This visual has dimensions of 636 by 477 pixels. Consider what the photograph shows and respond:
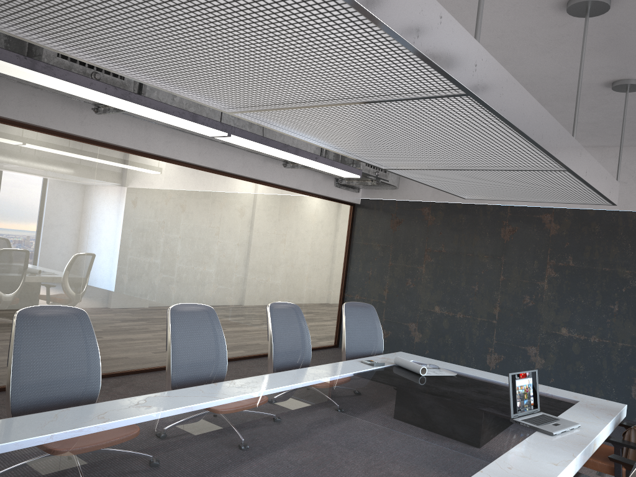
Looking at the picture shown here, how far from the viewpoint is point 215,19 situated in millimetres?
1723

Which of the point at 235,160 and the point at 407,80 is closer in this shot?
the point at 407,80

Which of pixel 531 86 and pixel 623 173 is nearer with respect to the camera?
pixel 531 86

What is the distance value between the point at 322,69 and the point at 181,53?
1.76ft

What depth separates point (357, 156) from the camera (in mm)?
3900

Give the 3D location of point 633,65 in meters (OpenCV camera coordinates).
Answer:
(2.48, -1.36, 4.33)

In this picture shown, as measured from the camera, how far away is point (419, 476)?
2293 mm

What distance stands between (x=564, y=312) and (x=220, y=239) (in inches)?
180

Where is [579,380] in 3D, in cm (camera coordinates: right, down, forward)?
(334, 181, 704)

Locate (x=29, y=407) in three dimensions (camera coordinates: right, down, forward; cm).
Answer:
(-143, 84, 272)

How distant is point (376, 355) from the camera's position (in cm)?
520

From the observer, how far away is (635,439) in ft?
11.6

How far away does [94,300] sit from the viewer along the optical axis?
5.68 meters

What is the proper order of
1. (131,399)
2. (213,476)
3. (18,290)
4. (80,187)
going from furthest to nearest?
(80,187)
(18,290)
(131,399)
(213,476)

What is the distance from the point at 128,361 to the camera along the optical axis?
6.07m

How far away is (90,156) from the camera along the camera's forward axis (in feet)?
18.1

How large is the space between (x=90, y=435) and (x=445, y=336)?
6538 millimetres

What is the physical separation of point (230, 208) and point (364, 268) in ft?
9.51

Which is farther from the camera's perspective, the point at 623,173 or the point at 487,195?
the point at 623,173

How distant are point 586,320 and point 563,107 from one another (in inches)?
116

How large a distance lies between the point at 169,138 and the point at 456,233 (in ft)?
14.4

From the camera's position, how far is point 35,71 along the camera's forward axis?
10.6ft

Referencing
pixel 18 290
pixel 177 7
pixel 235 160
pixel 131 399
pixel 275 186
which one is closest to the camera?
pixel 177 7
